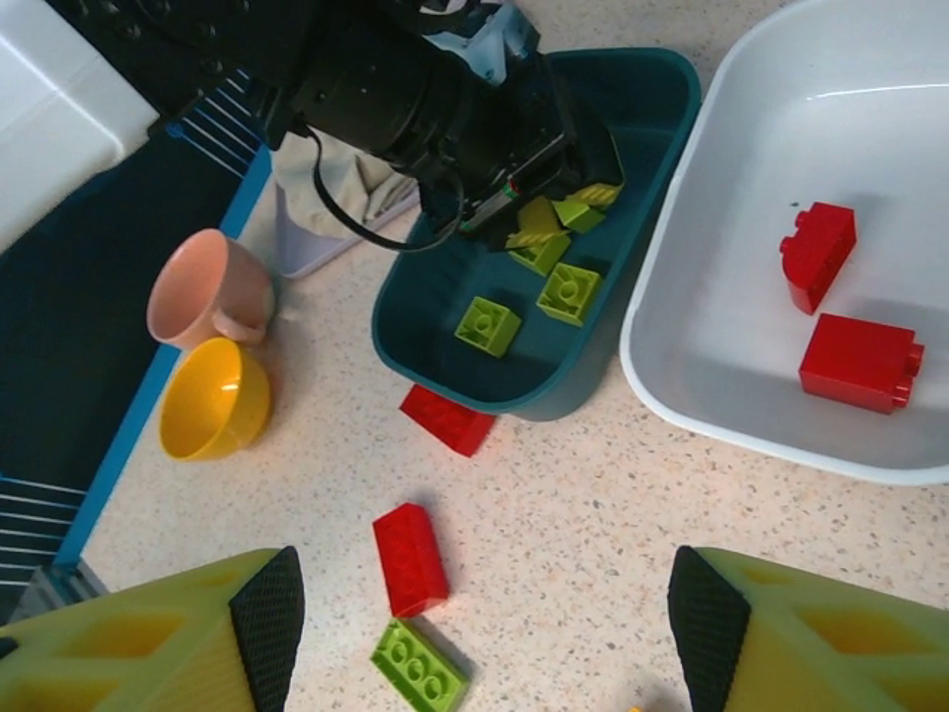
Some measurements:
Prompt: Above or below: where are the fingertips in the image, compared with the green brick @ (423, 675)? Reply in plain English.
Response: The fingertips appear above the green brick @ (423, 675) in the image.

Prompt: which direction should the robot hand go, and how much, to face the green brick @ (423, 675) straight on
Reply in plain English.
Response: You point straight at the green brick @ (423, 675) after moving 3.4 cm to the left and 24.5 cm down.

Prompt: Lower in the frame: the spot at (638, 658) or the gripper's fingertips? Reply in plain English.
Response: The spot at (638, 658) is lower in the frame.

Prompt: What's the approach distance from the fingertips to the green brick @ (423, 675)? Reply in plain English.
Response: Projected onto the approach axis, the distance from the fingertips to the green brick @ (423, 675) comes to 15.5 cm.

